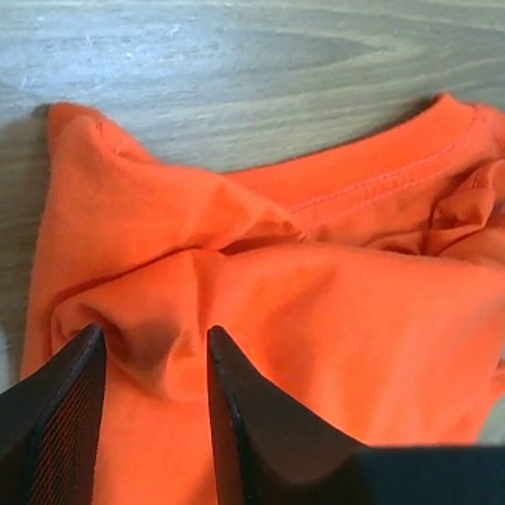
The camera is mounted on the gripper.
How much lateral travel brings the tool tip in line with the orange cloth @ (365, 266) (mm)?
right: 64 millimeters
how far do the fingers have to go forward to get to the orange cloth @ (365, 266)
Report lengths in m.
0.038 meters
